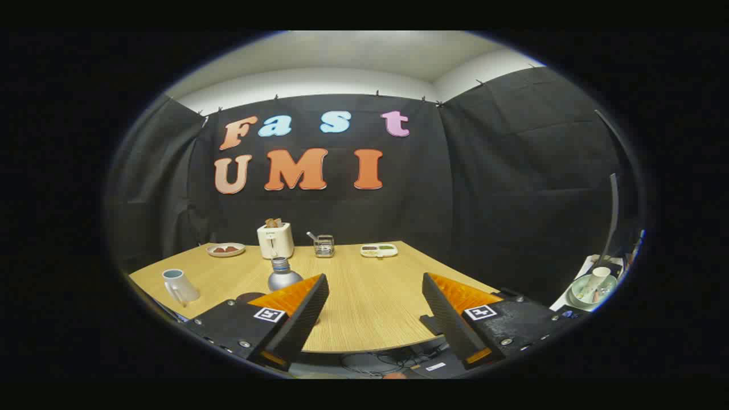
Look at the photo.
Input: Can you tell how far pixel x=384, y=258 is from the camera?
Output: about 79 cm
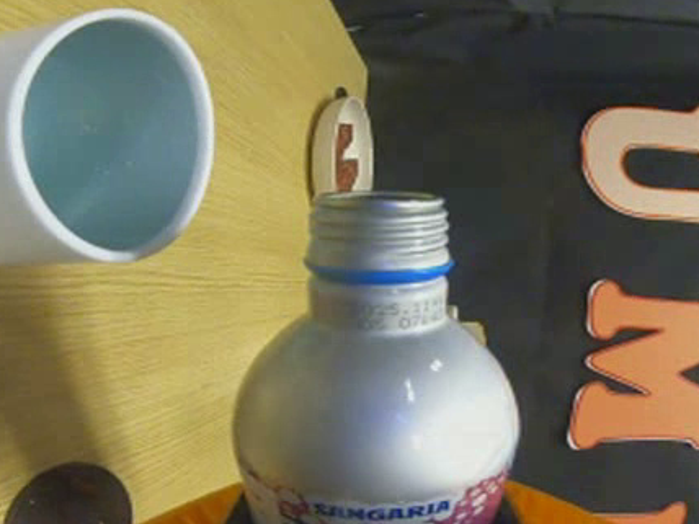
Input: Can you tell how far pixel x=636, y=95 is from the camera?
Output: about 85 cm
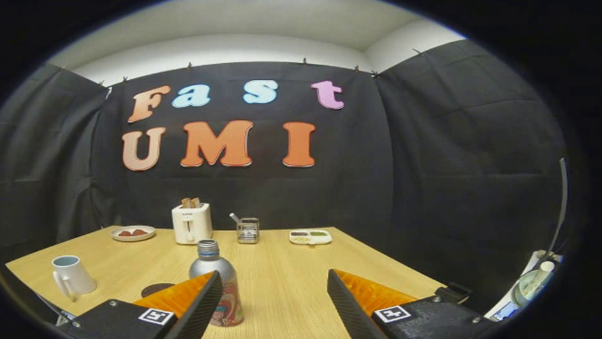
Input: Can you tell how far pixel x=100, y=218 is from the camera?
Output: about 75 cm
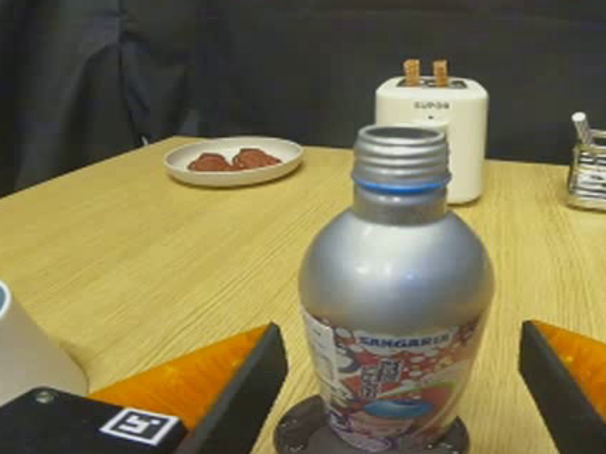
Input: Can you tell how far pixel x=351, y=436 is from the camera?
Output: about 20 cm
